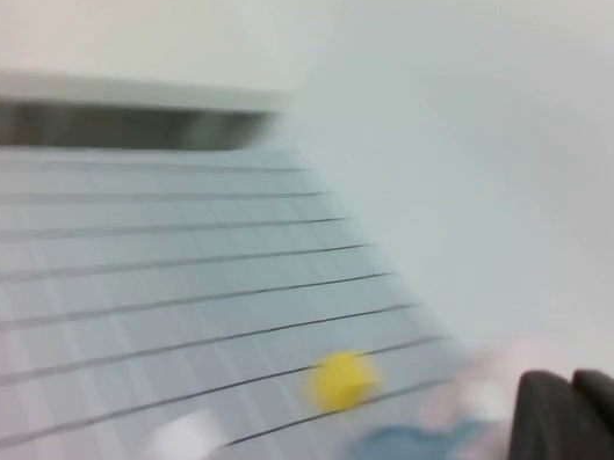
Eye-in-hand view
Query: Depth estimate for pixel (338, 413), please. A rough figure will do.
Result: Approximately 22 in.
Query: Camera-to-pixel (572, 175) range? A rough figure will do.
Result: Approximately 23 in.
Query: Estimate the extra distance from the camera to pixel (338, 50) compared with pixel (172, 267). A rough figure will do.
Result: Approximately 8 in.
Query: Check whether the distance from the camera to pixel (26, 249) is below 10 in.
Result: No.
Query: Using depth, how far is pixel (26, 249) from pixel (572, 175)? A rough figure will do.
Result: Approximately 18 in.
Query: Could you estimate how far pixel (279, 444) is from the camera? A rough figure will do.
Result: Approximately 20 in.
